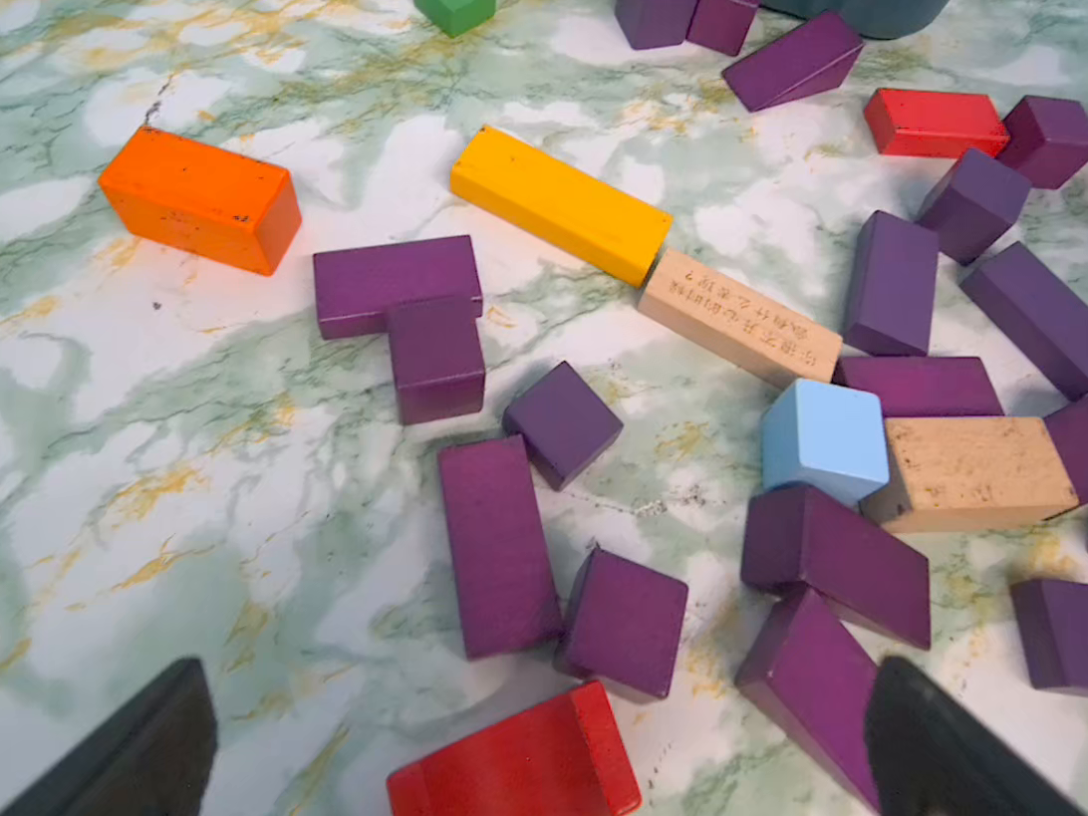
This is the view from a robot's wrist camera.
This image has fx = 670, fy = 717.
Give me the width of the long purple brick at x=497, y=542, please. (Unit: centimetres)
2.9 cm
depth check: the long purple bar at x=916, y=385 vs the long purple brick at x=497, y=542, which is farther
the long purple bar
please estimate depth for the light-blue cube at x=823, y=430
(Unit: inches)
8.7 in
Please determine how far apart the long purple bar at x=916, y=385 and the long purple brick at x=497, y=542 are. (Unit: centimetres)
16.8 cm
